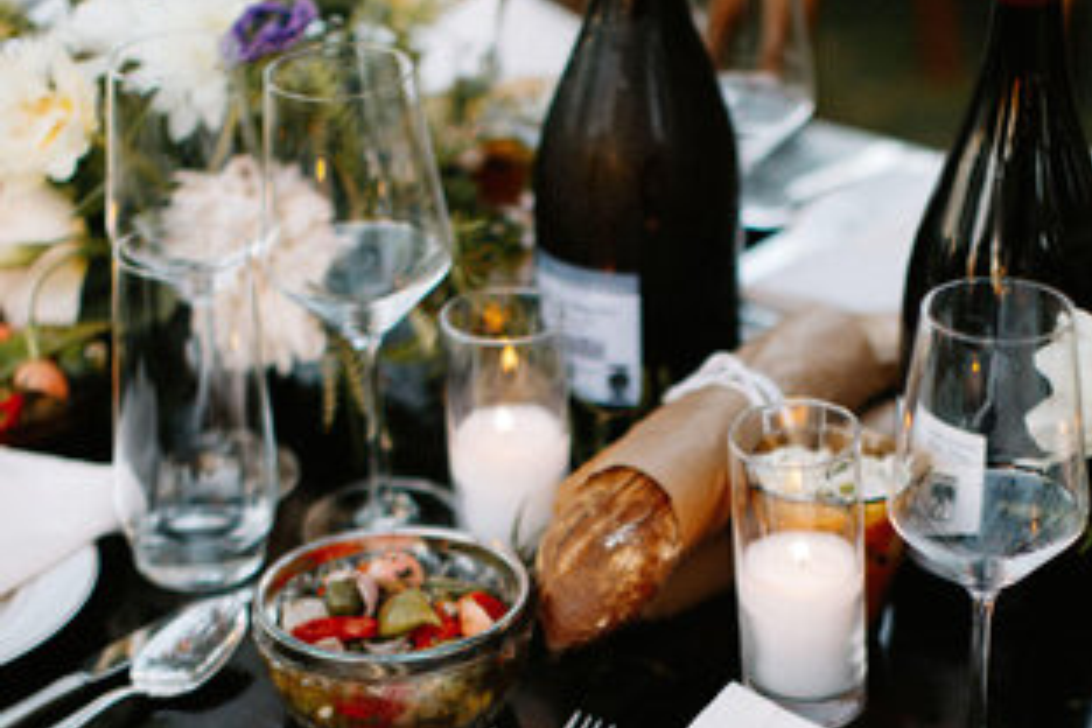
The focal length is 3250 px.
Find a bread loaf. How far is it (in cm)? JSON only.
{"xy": [684, 474], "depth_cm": 137.3}
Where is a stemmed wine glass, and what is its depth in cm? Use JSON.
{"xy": [988, 488], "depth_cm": 126.4}
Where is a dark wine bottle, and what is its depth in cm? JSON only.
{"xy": [635, 148], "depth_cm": 156.1}
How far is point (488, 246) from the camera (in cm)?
163.2
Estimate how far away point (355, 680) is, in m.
1.302
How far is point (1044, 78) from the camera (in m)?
1.433
